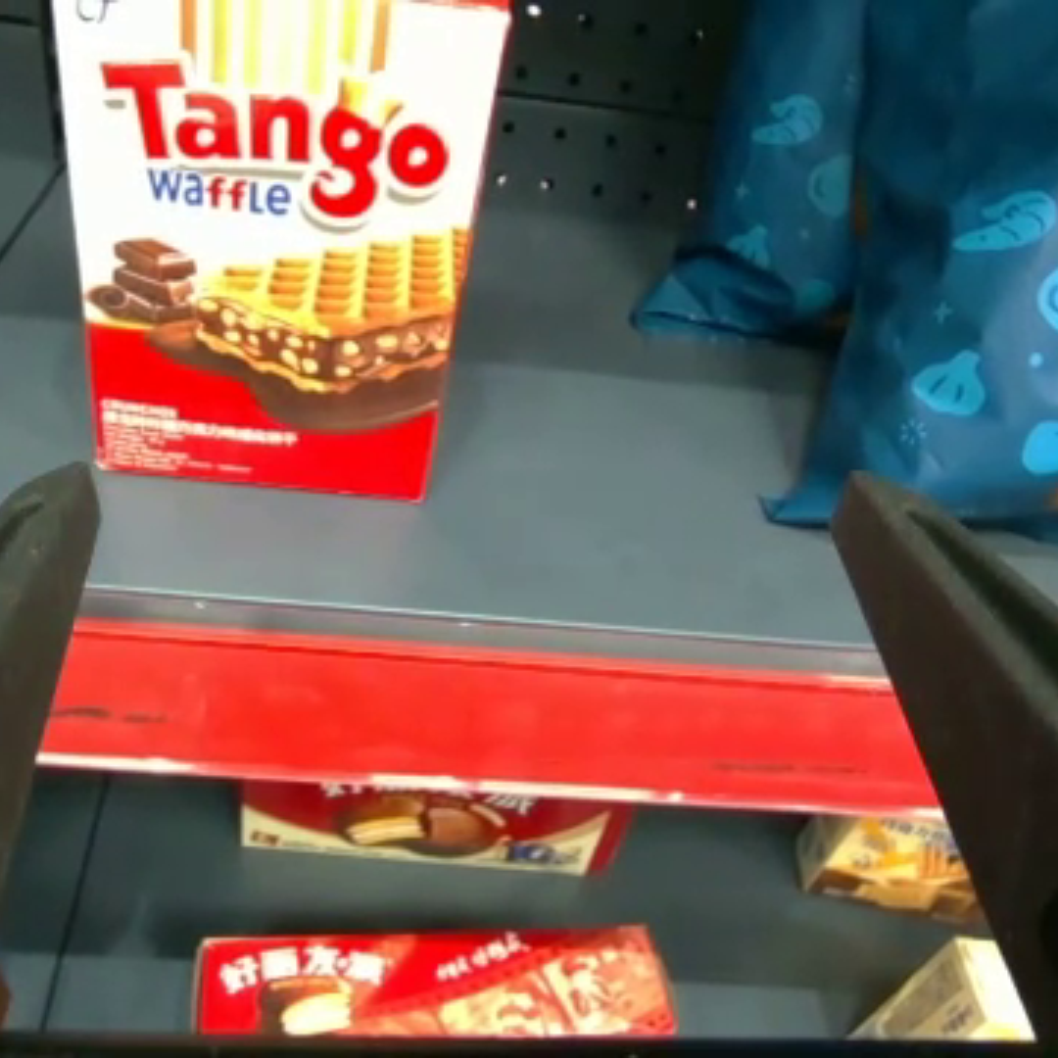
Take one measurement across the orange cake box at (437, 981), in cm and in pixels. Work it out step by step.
Real span ≈ 26.1 cm
Opposite edges: (198, 981), (665, 981)
Apparent span = 665 - 198 = 467 px
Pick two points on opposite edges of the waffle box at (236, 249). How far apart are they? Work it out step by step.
Real span ≈ 10.9 cm
Opposite edges: (77, 249), (468, 249)
Apparent span = 468 - 77 = 391 px
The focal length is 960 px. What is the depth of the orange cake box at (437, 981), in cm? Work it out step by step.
Depth = focal length · real span / apparent span = 960 · 26.1 / 467 = 53.7 cm
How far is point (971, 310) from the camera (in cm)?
29.2
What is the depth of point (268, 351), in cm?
28.6
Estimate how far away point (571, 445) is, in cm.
35.0
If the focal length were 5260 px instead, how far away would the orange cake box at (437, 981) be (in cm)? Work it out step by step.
Depth = focal length · real span / apparent span = 5260 · 26.1 / 467 = 294.0 cm
